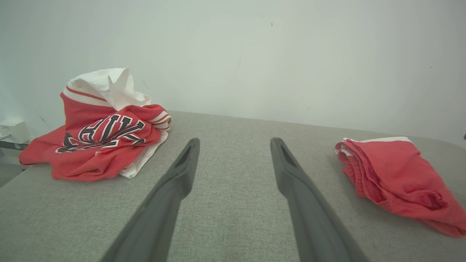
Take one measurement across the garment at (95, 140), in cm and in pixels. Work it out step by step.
Real span ≈ 16.4 cm
Edges: (70, 179), (133, 86)
Apparent span = √((133 − 70)² + (179 − 86)²) = 112 px
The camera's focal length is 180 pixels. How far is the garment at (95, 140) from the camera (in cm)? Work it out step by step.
Depth = focal length × real span / apparent span = 180 × 16.4 / 112 = 26.4 cm
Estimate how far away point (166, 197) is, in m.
0.07
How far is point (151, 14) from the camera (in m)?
0.51
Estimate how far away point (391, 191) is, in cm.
21.1
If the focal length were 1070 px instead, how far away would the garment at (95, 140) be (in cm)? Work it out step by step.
Depth = focal length × real span / apparent span = 1070 × 16.4 / 112 = 156.7 cm
